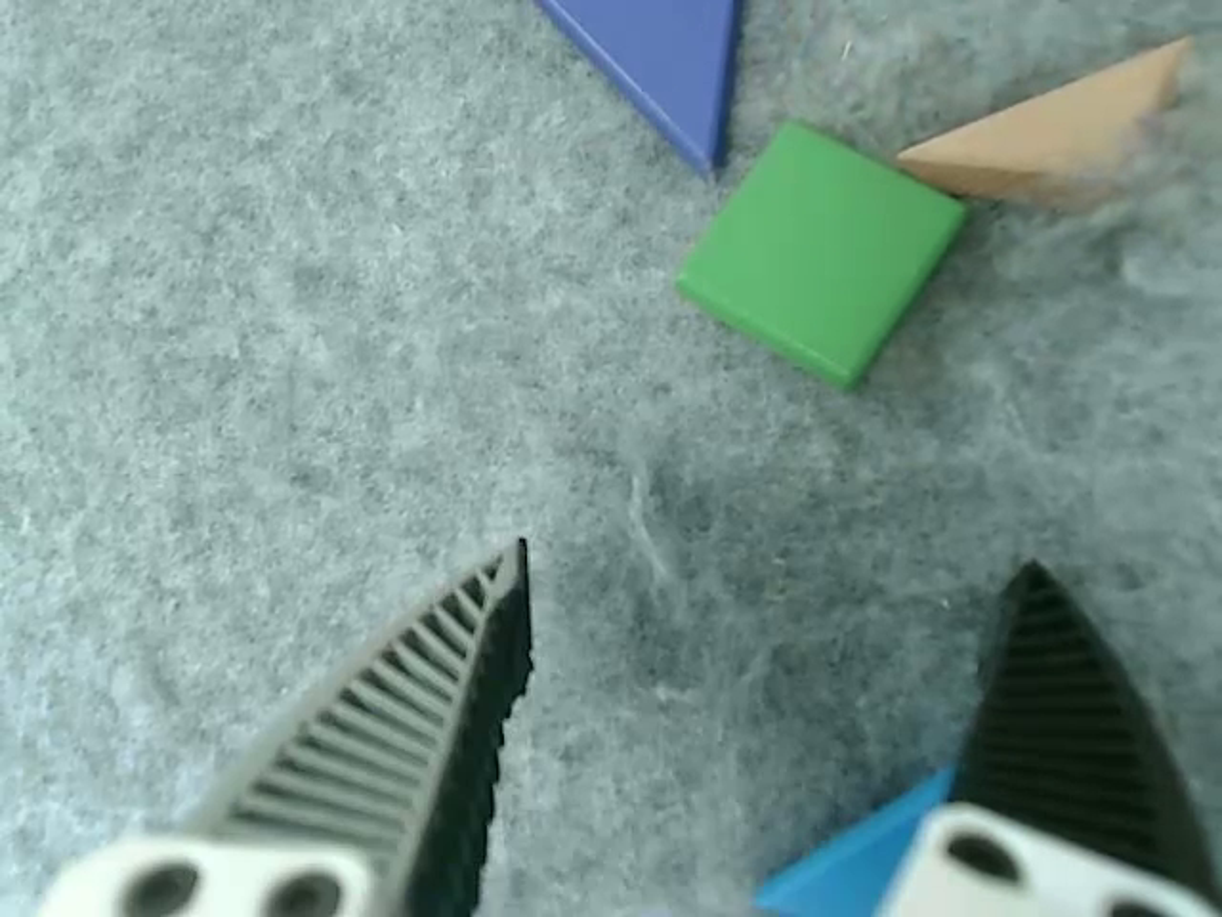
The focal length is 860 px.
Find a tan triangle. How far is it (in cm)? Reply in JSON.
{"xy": [1060, 134], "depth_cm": 13.8}
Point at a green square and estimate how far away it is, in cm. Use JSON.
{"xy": [825, 251], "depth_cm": 14.3}
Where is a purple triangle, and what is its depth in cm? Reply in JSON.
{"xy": [659, 58], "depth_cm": 15.7}
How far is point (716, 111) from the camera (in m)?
0.153
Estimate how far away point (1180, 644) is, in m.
0.129
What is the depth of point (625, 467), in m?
0.155
